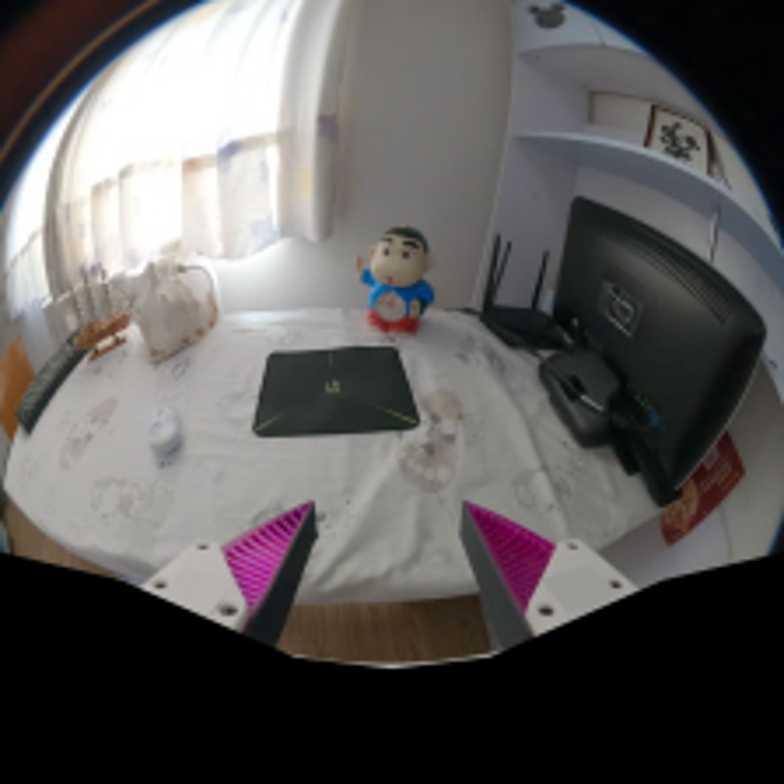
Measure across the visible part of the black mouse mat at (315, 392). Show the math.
Real size ≈ 24.7 cm
Endpoints: (262, 395), (409, 387)
Size in pixels = √((409 - 262)² + (395 - 387)²) = 147 px
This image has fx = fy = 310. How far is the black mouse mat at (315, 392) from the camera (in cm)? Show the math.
Distance = focal length × real size / size in pixels = 310 × 24.7 / 147 = 52.1 cm
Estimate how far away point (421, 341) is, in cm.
64.1
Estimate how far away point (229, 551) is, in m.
0.09
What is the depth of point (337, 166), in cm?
65.7
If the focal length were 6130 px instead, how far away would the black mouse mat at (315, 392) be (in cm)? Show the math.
Distance = focal length × real size / size in pixels = 6130 × 24.7 / 147 = 1030.0 cm
